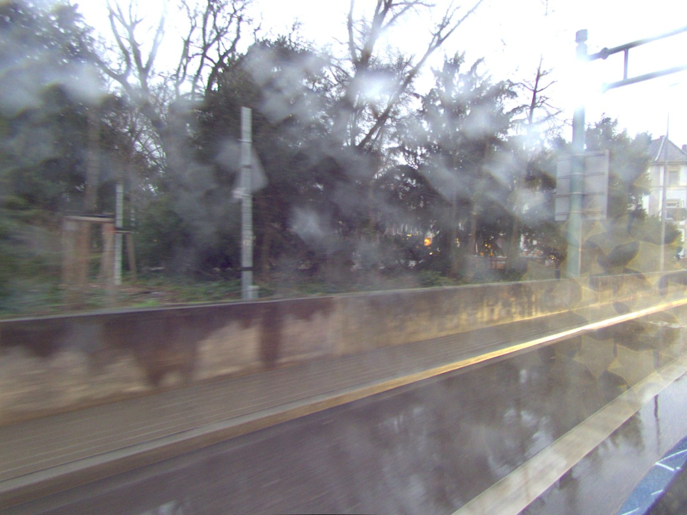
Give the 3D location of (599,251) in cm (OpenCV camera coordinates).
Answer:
(985, -24, 1684)

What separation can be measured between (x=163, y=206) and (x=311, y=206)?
6.15m

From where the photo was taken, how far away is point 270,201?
8.77 meters

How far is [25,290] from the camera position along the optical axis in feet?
23.7

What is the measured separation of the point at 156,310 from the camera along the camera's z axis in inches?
237

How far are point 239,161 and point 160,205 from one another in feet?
13.7

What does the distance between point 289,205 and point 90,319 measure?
13.7ft

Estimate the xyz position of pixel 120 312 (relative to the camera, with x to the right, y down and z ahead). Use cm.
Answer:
(-283, 67, 530)

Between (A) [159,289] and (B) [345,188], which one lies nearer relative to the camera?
(B) [345,188]

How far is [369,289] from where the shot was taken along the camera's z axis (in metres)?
7.68

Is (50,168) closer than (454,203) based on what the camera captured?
No

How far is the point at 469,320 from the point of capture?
7.65 meters

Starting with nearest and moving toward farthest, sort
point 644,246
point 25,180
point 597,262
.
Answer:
point 25,180
point 597,262
point 644,246

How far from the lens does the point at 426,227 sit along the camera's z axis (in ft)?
61.3

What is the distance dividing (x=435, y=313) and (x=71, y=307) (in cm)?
527

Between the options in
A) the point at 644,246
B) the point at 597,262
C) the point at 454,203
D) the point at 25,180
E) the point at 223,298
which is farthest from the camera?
the point at 644,246

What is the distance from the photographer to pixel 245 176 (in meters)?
9.03

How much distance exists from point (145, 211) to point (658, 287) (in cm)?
1801

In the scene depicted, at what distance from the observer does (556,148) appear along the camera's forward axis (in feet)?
64.0

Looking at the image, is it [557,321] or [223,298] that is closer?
[223,298]

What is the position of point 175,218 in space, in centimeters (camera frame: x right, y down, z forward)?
(-468, -104, 1169)

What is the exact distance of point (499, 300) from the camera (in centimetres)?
827

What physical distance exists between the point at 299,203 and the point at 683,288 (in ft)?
62.4
